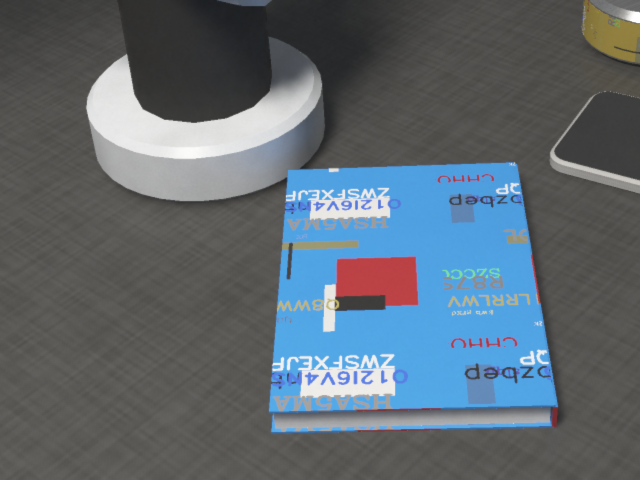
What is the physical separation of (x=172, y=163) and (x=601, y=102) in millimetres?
241

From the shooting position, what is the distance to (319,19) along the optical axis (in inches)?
31.75

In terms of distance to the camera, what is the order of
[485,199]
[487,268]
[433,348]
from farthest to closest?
[485,199] > [487,268] > [433,348]

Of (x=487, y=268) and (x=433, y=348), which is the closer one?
(x=433, y=348)

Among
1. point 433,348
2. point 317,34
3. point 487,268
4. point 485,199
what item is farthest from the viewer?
point 317,34

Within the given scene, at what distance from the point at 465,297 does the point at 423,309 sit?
0.02 metres

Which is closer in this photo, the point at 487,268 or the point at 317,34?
the point at 487,268

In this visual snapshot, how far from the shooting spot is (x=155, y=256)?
2.050 feet

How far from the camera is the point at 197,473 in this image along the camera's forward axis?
51.2 cm

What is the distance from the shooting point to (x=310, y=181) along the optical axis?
64.4cm

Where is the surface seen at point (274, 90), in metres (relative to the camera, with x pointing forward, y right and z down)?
(0.675, -0.024, -0.080)

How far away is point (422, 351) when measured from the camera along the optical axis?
0.54m

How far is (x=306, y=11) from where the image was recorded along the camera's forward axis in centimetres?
81.6

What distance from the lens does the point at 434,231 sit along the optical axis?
606 mm

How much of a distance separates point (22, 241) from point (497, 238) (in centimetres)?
24.1

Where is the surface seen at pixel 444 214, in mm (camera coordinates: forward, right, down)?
(616, 61, -13)

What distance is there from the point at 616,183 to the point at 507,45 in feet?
0.52

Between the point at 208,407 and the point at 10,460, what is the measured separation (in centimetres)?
8.5

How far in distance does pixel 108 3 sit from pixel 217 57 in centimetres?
23.7

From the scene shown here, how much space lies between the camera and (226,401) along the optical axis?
1.781 ft

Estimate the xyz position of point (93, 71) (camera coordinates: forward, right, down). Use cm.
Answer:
(77.2, -13.9, -10.4)

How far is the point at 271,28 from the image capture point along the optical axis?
2.628 feet

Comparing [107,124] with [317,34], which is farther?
[317,34]
